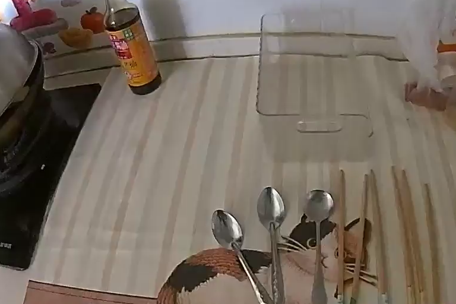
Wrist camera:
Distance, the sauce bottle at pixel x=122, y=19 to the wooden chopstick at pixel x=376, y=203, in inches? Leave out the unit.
17.7
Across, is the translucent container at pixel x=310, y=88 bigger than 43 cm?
No.
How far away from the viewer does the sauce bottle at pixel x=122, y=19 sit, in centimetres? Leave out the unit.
46.3
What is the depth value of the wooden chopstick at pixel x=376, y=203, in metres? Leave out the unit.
0.468
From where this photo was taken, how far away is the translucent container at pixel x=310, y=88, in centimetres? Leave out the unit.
56.9
